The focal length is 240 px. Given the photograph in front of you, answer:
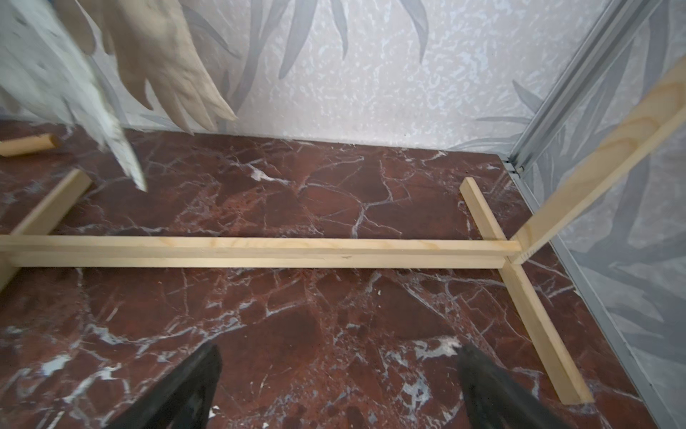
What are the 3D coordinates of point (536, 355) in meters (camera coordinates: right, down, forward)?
(0.210, 0.135, 0.251)

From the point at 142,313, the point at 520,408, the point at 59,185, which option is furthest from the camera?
the point at 59,185

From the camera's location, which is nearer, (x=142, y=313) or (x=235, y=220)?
(x=142, y=313)

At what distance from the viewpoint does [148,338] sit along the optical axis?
0.798 feet

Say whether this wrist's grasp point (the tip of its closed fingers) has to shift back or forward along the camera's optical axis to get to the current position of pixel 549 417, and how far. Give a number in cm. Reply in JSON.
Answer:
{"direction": "back", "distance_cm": 3.4}

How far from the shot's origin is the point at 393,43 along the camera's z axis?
1.252ft

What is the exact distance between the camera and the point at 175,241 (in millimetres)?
260

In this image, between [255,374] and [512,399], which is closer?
[512,399]

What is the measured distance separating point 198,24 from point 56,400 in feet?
1.517

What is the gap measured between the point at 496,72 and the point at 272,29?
1.218 ft

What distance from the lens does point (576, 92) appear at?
0.385 m

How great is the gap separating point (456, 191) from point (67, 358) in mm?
513

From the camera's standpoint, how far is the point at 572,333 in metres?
0.265

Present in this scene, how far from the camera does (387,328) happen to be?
10.23 inches

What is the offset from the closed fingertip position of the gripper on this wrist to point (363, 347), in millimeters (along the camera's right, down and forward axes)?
(29, 75, 152)

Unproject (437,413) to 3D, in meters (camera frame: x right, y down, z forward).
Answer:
(0.093, 0.166, 0.217)

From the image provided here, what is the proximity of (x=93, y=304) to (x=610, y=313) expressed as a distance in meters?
0.642

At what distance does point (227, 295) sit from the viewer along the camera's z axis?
0.274 meters

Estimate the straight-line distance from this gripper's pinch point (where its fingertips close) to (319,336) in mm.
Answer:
171

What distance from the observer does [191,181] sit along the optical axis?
0.384 metres

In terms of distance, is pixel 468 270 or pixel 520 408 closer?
pixel 520 408

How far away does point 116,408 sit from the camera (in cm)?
20.8

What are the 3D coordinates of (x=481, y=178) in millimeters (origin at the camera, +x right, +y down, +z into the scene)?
(255, -61, 419)

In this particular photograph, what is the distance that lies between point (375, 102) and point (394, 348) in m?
0.380

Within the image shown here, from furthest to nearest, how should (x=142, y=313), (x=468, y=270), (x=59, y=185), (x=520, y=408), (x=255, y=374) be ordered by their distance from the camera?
(x=59, y=185), (x=468, y=270), (x=142, y=313), (x=255, y=374), (x=520, y=408)

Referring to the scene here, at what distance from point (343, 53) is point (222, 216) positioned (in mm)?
309

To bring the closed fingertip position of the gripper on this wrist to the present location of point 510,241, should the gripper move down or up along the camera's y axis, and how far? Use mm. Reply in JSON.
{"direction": "up", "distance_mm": 23}
